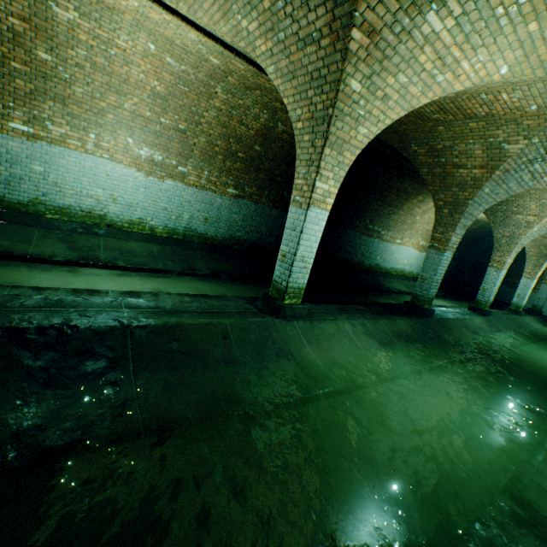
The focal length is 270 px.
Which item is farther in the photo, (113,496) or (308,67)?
(308,67)

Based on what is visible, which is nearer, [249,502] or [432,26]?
[249,502]

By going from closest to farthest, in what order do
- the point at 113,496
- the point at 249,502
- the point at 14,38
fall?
the point at 113,496
the point at 249,502
the point at 14,38

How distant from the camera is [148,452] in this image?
220 centimetres

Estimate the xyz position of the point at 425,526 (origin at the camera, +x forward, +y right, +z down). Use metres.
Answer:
(2.19, 1.22, 2.03)

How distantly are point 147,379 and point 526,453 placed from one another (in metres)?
4.71

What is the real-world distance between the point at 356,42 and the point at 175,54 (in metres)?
4.35

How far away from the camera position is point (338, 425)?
3094 millimetres

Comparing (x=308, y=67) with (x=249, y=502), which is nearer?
(x=249, y=502)

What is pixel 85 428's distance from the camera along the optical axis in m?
2.11

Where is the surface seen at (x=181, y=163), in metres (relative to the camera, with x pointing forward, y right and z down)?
(7.63, -2.56, -3.07)

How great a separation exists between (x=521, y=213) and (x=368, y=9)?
9.90m

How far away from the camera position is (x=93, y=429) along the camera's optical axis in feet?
6.96

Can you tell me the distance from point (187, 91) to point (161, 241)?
3.89 m

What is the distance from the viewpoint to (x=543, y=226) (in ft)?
30.9

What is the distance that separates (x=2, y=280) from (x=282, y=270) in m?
4.49

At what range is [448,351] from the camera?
623 centimetres

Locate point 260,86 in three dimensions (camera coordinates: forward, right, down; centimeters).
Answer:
(611, -30, -417)

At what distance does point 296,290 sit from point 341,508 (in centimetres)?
296

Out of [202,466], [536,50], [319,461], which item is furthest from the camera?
[536,50]

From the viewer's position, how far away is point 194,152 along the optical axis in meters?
7.67

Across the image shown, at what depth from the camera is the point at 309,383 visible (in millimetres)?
3521

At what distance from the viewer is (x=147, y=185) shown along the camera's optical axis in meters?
7.38
